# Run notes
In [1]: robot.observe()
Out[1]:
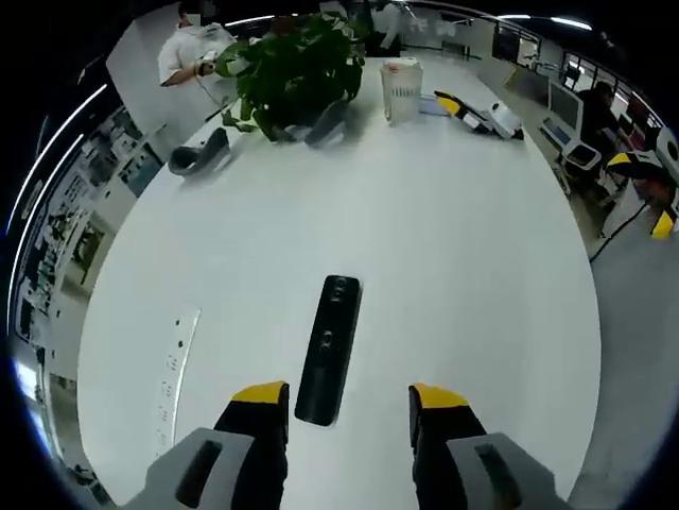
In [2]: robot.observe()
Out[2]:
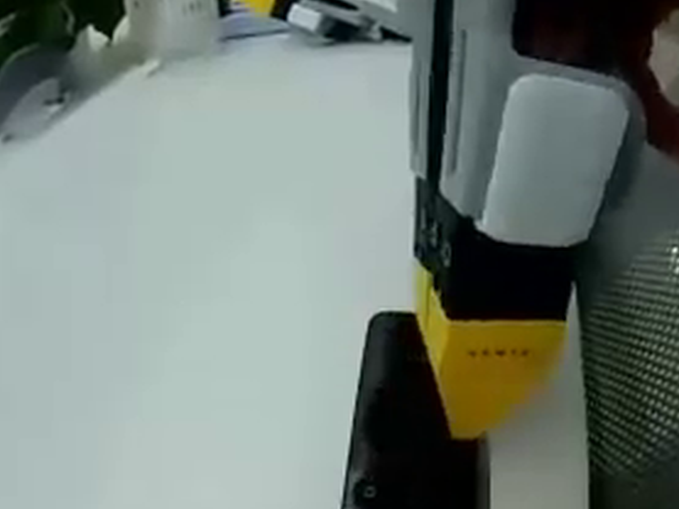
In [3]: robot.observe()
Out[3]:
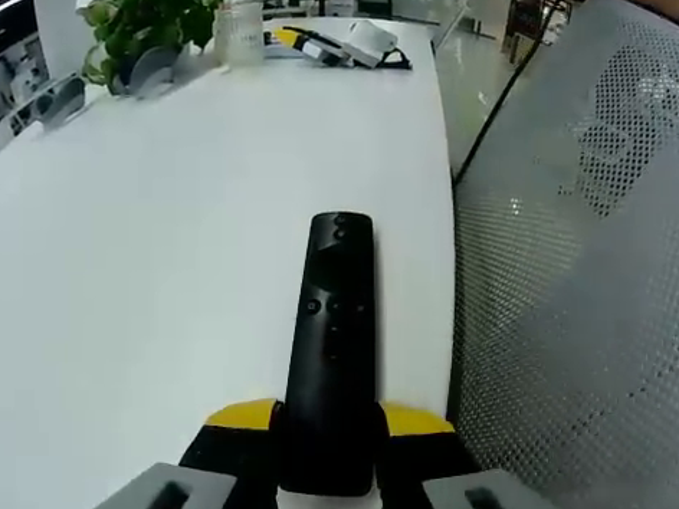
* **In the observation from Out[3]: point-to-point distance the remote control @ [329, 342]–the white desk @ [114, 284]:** 15.0 cm
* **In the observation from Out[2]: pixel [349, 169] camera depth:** 27.8 cm
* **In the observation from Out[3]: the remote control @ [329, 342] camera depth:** 11.5 cm
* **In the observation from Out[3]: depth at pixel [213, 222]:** 19.5 cm
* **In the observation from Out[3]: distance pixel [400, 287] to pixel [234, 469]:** 12.4 cm
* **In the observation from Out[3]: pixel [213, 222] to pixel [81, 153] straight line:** 30.7 cm
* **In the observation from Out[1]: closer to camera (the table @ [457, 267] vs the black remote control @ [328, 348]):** the black remote control
